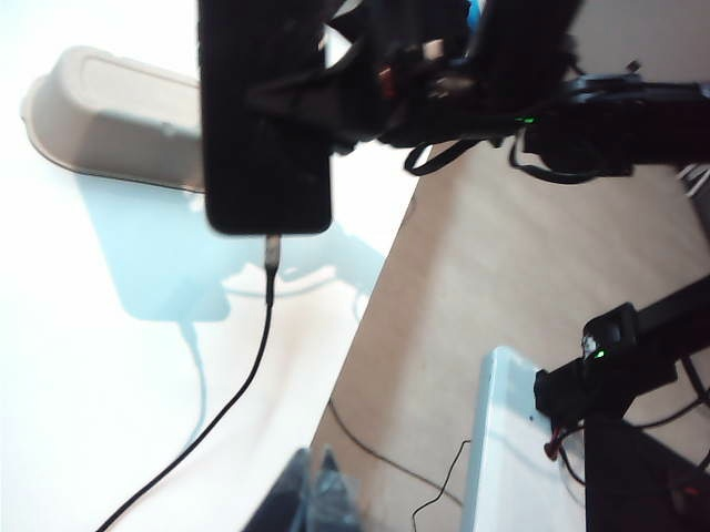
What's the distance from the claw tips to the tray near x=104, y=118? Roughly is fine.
38 cm

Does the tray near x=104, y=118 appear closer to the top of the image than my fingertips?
yes

